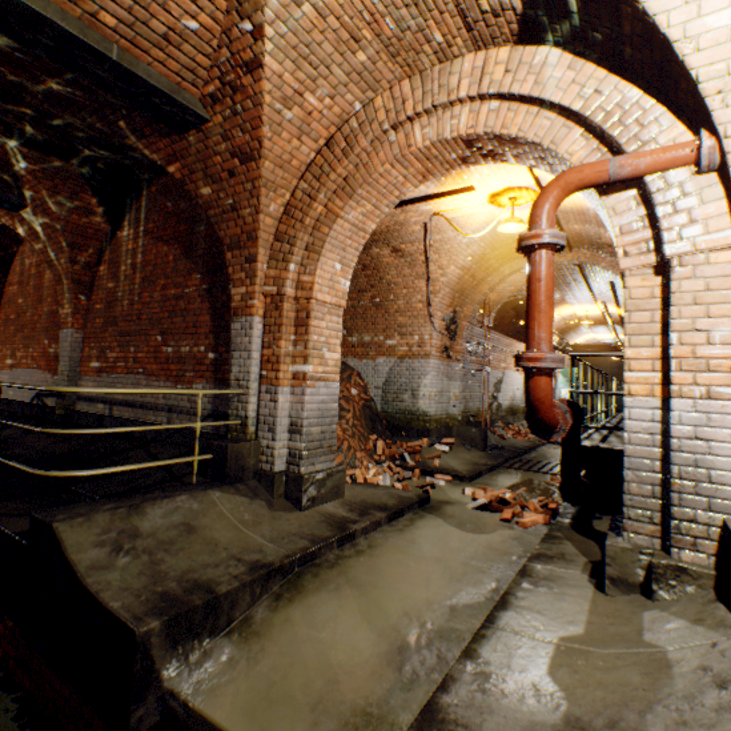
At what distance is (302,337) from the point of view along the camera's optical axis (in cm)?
517

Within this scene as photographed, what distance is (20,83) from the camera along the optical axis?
4.65 meters

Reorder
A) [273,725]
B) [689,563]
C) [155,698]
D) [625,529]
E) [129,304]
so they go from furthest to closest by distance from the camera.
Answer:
[129,304], [625,529], [689,563], [155,698], [273,725]

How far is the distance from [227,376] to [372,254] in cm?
497

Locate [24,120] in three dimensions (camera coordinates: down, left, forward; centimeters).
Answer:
(-329, 457, 545)

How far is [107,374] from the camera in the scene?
7511 millimetres

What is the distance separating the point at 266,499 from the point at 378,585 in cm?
175

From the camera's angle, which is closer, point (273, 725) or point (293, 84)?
point (273, 725)

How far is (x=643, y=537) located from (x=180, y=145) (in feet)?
19.9

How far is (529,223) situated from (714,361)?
5.45 feet

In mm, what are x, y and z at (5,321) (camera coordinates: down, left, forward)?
(-1111, 9021, 10333)

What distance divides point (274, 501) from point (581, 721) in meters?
3.50

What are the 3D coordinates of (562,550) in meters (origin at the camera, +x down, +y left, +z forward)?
(1.81, -1.93, 4.32)

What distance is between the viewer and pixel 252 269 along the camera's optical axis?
527 cm

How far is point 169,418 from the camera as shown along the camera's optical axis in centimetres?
643

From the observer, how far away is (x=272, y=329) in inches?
206

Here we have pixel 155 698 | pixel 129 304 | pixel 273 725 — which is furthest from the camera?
pixel 129 304

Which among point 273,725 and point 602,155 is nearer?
point 273,725

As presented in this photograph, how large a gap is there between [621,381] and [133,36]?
106ft

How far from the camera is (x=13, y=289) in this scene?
10.2m

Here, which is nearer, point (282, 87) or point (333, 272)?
point (282, 87)

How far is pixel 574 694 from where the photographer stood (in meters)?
2.23

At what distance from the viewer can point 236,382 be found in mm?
5404
